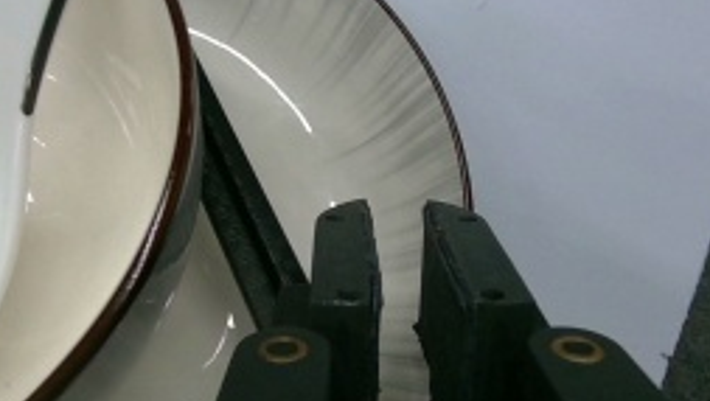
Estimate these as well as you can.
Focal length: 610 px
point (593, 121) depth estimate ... 17.7 centimeters
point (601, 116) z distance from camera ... 17.9 centimeters
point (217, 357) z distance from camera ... 13.9 centimeters
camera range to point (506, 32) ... 18.6 centimeters
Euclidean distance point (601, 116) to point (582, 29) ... 3.0 centimeters
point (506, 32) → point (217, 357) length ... 12.5 centimeters
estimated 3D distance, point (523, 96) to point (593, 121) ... 2.1 centimeters
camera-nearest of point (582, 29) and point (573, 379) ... point (573, 379)
